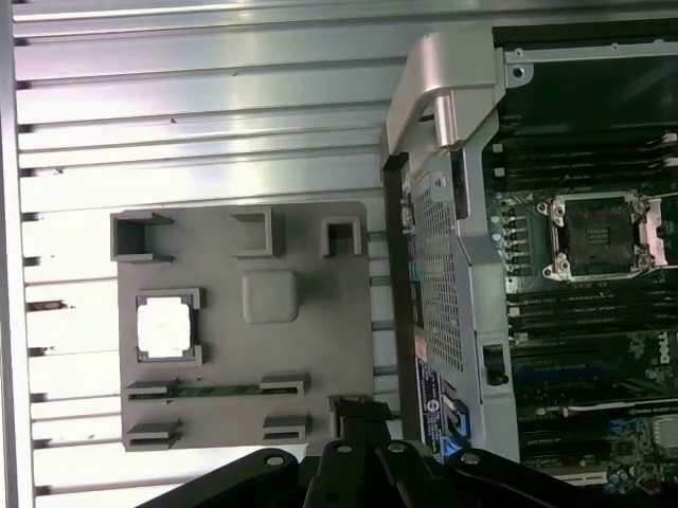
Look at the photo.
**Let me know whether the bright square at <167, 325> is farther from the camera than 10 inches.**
Yes.

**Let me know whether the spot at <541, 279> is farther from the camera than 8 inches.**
Yes.

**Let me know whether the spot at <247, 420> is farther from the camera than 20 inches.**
No.

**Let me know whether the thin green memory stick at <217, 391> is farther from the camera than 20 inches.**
No.

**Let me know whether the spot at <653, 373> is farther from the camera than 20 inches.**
No.

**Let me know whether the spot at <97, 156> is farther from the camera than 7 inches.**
Yes.

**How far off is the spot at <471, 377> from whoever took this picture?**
About 8.4 inches from the camera.

